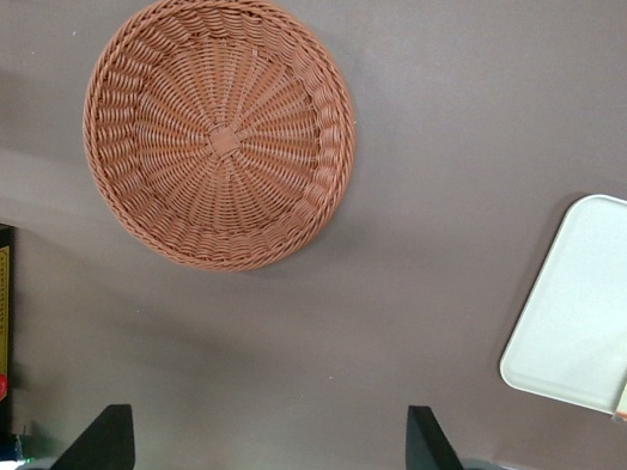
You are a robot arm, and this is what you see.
* **TCP correction for the basket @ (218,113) (centimeters):** left by 8.8, up by 16.0
* **the basket ahead of fingertips along the tool axis (centimeters):** 39.7
